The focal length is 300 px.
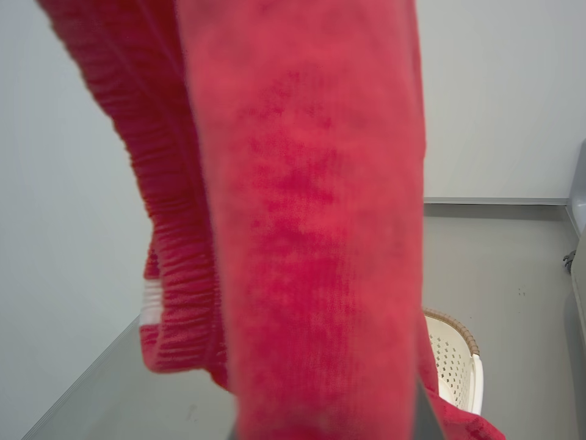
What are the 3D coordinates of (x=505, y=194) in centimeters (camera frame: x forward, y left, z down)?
(68.4, -52.5, -6.4)

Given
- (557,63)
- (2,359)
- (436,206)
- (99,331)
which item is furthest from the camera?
(436,206)

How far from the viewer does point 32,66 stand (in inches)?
21.79

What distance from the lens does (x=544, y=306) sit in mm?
516

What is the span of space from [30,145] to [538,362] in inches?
37.58

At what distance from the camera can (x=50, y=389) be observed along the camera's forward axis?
0.64m

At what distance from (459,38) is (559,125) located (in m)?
0.28

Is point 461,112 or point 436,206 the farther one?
point 436,206

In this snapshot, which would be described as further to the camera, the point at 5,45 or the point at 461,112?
the point at 461,112

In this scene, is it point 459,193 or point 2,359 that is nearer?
point 2,359

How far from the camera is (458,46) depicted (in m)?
0.57

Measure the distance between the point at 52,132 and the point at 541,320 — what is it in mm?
973

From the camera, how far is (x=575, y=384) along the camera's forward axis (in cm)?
40.4

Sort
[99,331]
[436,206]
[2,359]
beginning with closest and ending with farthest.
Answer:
[2,359] → [99,331] → [436,206]

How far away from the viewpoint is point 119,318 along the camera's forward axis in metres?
0.73

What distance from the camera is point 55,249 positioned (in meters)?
0.62

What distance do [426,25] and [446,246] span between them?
0.50 meters

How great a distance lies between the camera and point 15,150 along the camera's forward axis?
0.55 meters

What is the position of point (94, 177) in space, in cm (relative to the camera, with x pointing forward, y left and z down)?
(65.3, 40.7, -8.7)

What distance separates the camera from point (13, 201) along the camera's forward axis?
1.829 feet

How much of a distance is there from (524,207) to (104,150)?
103.0 centimetres

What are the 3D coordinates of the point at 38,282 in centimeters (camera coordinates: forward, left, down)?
(60.2, 48.1, 11.8)

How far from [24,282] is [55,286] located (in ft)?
0.16
